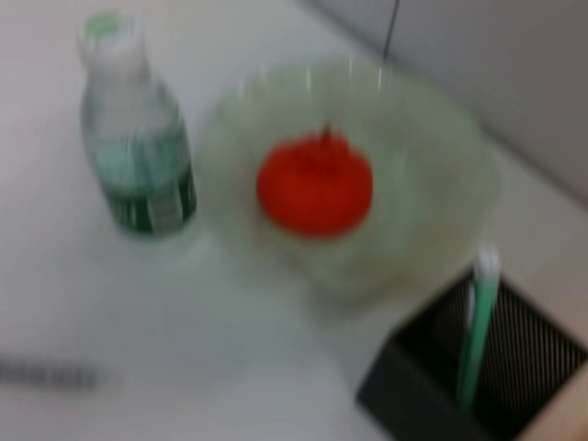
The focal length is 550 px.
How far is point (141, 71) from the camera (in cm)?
28.5
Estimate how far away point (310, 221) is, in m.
0.390
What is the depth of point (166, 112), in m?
0.312
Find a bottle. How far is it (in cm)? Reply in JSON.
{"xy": [133, 129], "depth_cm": 30.5}
